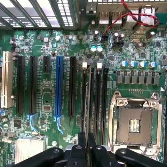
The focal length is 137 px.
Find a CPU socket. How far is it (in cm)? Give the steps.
Pixel: (134, 123)
Edge pixels: (108, 122), (161, 124)
Apparent size = √((161 − 108)² + (124 − 122)²) = 53 px
Physical size ≈ 7.8 cm
Depth = focal length × physical size ÷ apparent size = 137 × 7.8 ÷ 53 = 20.2 cm
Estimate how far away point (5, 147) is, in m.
0.221
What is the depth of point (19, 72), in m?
0.210
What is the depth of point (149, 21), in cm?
17.4
